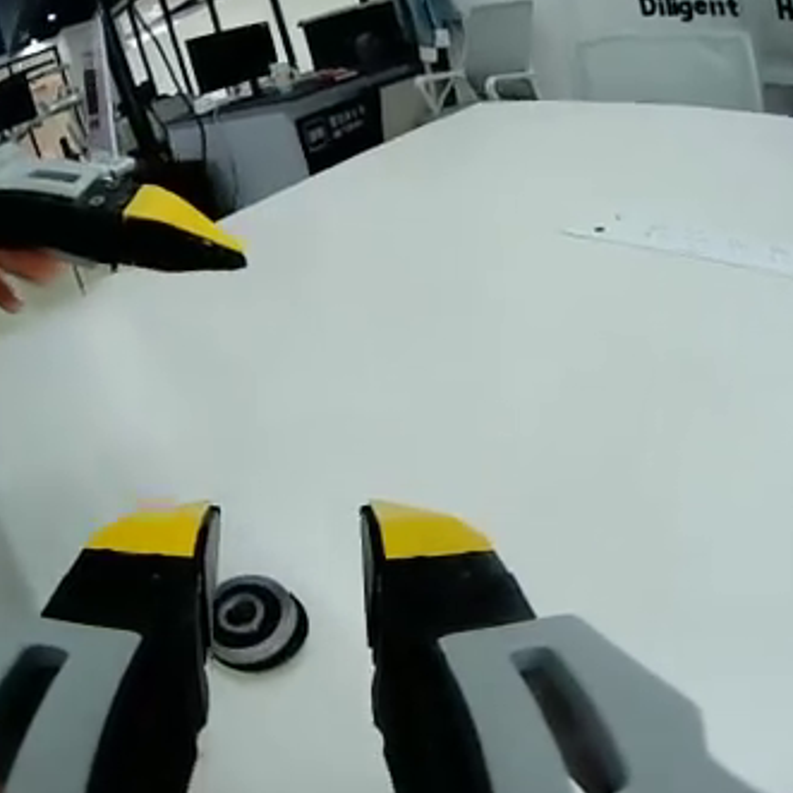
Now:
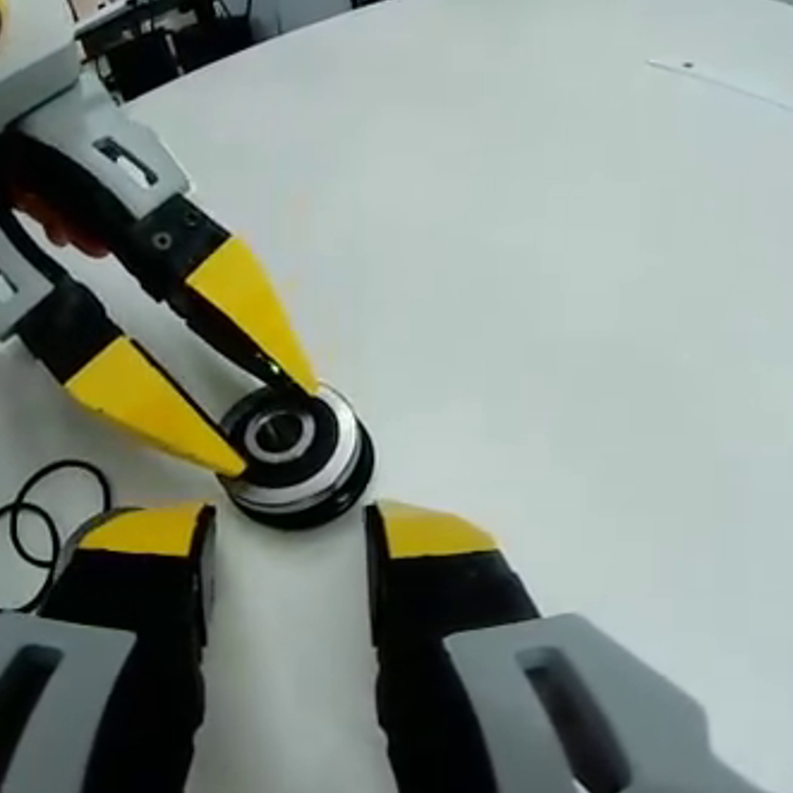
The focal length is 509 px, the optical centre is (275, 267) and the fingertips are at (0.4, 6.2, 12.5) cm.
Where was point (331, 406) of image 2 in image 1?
[276, 589]
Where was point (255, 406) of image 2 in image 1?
[221, 595]
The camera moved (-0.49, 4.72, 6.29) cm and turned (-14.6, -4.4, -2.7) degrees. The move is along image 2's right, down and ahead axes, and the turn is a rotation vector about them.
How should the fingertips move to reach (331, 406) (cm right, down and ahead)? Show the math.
Match in image 1: (276, 589)
Lens distortion: too large to triangulate
Depth ≈ 13.1 cm
Right of the camera = (x - centre x) * depth / focal length = (331 - 275) * 13.1 / 509 = 1.4 cm
Down from the camera = (y - centre y) * depth / focal length = (406 - 267) * 13.1 / 509 = 3.6 cm
Offset = (right, down, depth) - fingertips = (1.4, 3.6, 13.1) - (0.4, 6.2, 12.5) = (1.0, -2.6, 0.6) cm
Between the fingers? no
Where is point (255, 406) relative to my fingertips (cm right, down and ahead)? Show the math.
Match in image 1: (221, 595)
Lens distortion: too large to triangulate
Depth ≈ 13.7 cm
Right of the camera = (x - centre x) * depth / focal length = (255 - 275) * 13.7 / 509 = -0.5 cm
Down from the camera = (y - centre y) * depth / focal length = (406 - 267) * 13.7 / 509 = 3.7 cm
Offset = (right, down, depth) - fingertips = (-0.5, 3.7, 13.7) - (0.4, 6.2, 12.5) = (-0.9, -2.5, 1.2) cm
Between the fingers? no
